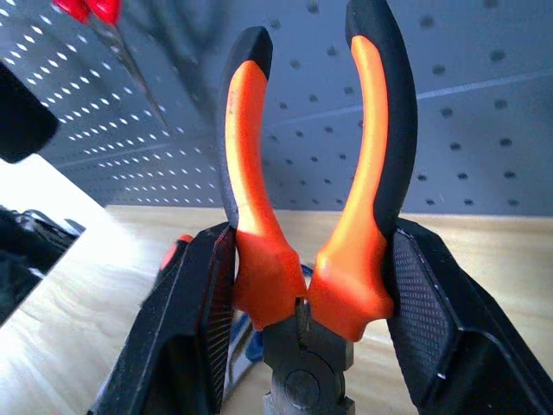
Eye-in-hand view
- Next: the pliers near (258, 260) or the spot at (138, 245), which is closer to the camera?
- the pliers near (258, 260)
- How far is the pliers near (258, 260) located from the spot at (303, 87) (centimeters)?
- about 16.2 cm
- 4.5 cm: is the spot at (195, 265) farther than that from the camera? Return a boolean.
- true
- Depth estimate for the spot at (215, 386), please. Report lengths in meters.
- about 0.067 m
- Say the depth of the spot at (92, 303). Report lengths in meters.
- about 0.421 m
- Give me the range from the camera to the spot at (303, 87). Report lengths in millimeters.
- about 218 mm
